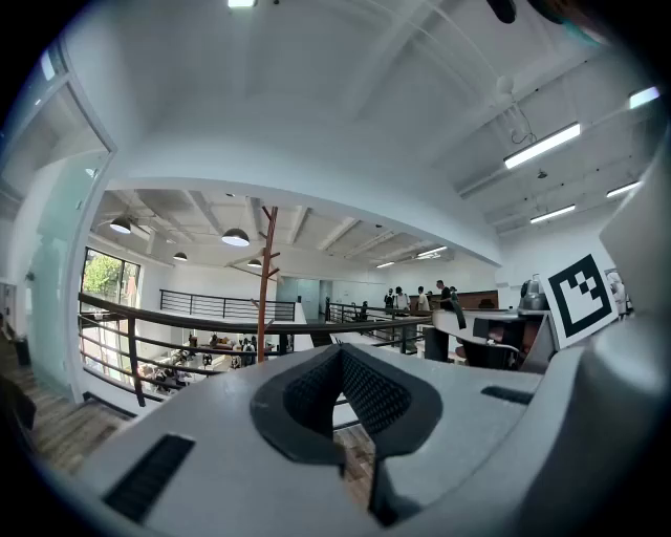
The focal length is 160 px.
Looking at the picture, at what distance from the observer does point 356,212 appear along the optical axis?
1.716 m

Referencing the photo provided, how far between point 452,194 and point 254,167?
3.601m

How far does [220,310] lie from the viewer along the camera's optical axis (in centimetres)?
562.6

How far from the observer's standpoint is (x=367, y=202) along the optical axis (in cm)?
171.6

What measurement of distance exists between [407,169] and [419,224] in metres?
1.025

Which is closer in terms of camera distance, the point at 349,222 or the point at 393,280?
the point at 349,222

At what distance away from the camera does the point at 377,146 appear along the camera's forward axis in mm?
2063

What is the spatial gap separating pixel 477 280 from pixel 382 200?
520.5 centimetres

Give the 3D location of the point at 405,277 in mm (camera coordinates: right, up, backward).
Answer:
(2886, -438, -6370)

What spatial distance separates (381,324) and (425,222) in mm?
1588

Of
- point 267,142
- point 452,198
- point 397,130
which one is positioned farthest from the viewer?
point 452,198

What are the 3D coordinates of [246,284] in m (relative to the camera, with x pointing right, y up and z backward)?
(-3.849, -0.760, -6.234)

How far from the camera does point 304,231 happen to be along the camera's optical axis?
5633 mm

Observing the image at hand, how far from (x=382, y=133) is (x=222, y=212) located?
179.73 inches

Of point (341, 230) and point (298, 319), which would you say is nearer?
point (341, 230)

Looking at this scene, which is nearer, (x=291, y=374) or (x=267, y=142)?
(x=291, y=374)

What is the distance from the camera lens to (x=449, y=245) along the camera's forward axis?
8.239 ft

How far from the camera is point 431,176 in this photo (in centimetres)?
252.0

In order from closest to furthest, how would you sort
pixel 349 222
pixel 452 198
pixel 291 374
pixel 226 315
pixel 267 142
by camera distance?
pixel 291 374 → pixel 267 142 → pixel 452 198 → pixel 349 222 → pixel 226 315

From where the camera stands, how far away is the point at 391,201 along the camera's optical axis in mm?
1889

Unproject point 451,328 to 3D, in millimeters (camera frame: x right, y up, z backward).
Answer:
(128, -69, -148)

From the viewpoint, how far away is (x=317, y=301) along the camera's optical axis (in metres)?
6.936

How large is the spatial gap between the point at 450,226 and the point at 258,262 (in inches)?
228.64
